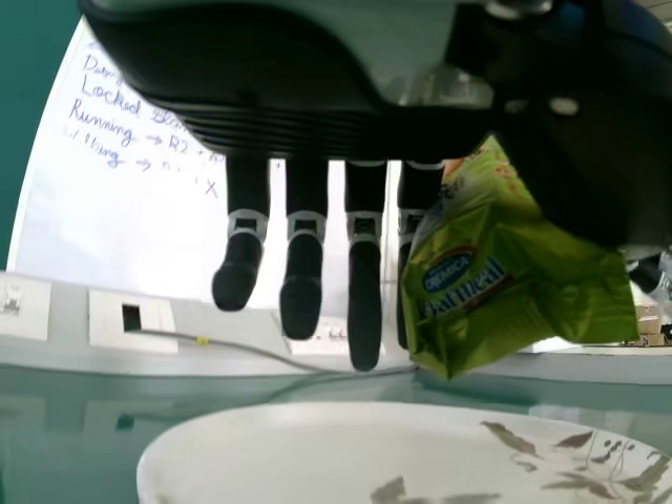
Q: From the camera, how far is point (82, 422) (cm)? Round it.
A: 22 cm
Q: I need to know which is nearer the camera, point (593, 366) or point (95, 422).
A: point (95, 422)
Q: How far back from the lens is point (120, 92) (cm)? Round it.
A: 46 cm
Q: Give me the range from the camera to point (43, 424). (Unit: cm) Round it.
A: 20 cm
Q: In this picture, how far from the camera is point (138, 435) (cm)? Round it.
A: 23 cm
Q: What is the depth value of point (128, 463) (cm)? Round it.
A: 19 cm
Q: How far would I have to move to get from point (593, 366) to point (43, 424) in a straight line (cm)? Round it.
A: 76 cm
Q: Could you tell me how far apart point (138, 435) and point (120, 92) really are (cm)? Round it.
A: 43 cm
